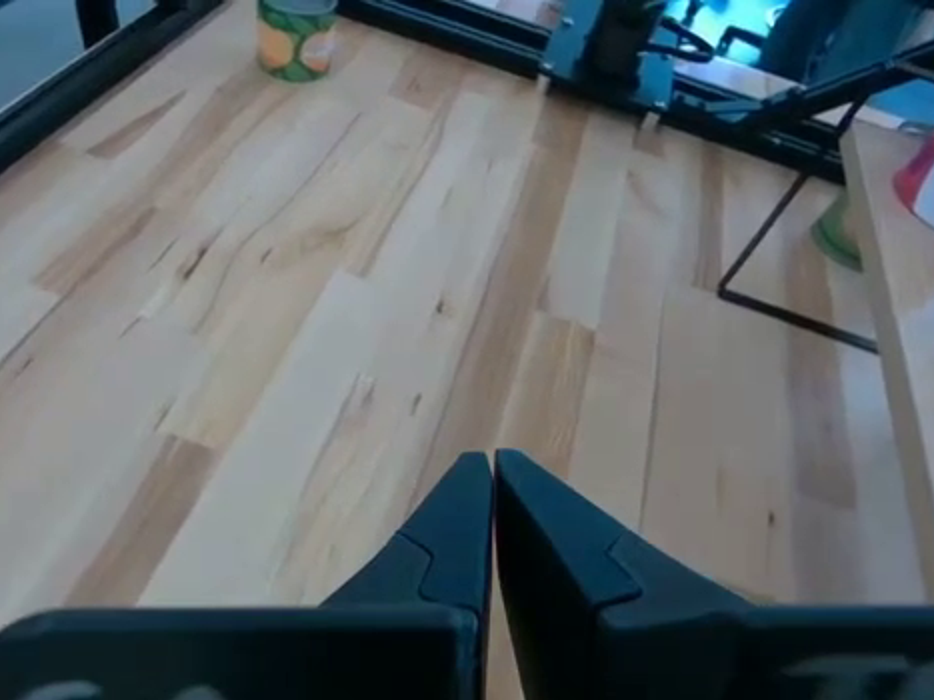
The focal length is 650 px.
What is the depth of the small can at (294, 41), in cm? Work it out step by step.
Real size ~ 6.0 cm
Opposite edges: (259, 41), (333, 41)
Size in the image = 333 - 259 = 74 px
Depth = focal length * real size / size in the image = 650 * 6.0 / 74 = 52.7 cm
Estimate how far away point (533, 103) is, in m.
0.599
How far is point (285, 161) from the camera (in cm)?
48.5
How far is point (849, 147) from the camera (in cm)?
36.4
